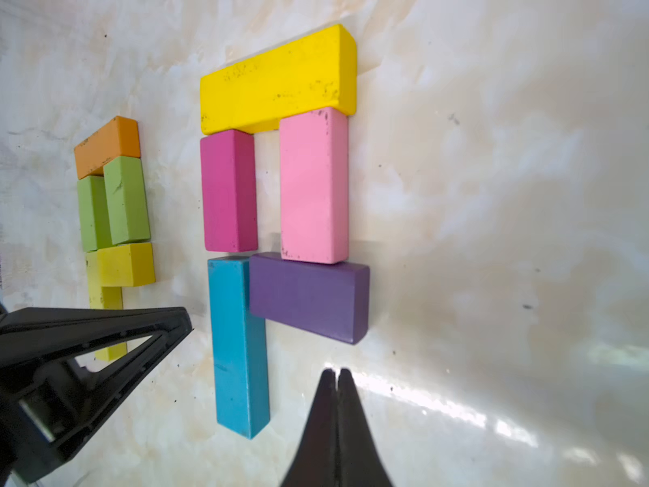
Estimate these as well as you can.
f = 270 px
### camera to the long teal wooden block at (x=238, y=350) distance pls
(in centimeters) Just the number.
15.0

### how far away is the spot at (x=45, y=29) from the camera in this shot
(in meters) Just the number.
0.327

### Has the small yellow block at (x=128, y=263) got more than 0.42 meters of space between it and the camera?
no

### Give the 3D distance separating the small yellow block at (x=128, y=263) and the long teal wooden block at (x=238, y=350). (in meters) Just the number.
0.125

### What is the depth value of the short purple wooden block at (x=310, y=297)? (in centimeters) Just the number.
12.3

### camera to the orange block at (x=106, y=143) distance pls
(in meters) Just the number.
0.223

